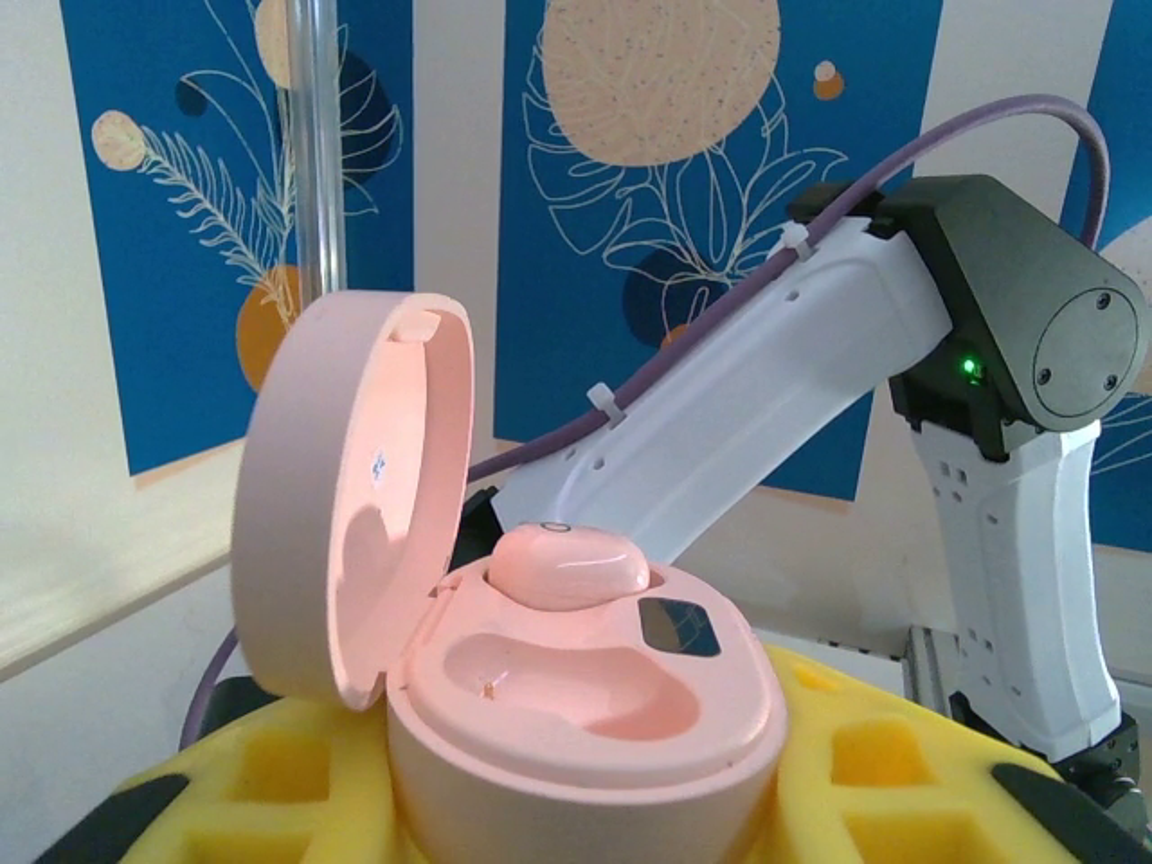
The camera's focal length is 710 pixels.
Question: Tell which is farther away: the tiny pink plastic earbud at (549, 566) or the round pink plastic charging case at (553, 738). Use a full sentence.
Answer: Seen from the camera, of the tiny pink plastic earbud at (549, 566) and the round pink plastic charging case at (553, 738) the further one is the tiny pink plastic earbud.

